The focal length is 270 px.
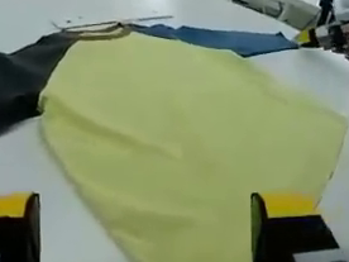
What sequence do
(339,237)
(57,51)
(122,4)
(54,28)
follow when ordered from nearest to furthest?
(339,237), (57,51), (54,28), (122,4)

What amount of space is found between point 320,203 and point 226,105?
169 mm

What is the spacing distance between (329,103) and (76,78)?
406 millimetres

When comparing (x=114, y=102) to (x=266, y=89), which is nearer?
(x=114, y=102)

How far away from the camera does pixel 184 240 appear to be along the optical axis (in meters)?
0.18

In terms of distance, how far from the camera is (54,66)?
1.060ft

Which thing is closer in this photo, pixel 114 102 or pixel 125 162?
pixel 125 162

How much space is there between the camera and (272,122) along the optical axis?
32.7cm

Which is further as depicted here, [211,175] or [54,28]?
[54,28]

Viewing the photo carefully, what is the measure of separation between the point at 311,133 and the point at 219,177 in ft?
0.55

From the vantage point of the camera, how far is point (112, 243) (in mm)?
175

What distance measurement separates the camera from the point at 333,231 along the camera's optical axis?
211mm

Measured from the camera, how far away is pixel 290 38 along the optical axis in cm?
66.2

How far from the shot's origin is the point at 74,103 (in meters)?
0.28

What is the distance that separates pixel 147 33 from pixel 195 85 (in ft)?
0.62

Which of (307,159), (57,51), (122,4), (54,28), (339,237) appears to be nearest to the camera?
(339,237)

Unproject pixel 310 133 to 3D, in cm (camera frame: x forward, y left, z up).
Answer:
(32.2, -18.1, -1.0)

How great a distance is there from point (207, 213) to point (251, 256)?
50 millimetres

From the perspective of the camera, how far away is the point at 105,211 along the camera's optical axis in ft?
0.63

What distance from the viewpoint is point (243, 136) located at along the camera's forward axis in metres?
0.29

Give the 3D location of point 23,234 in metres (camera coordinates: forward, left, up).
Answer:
(0.076, 0.050, -0.038)

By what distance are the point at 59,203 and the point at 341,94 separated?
0.51 metres

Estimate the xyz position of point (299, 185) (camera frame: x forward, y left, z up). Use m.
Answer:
(0.246, -0.126, -0.059)
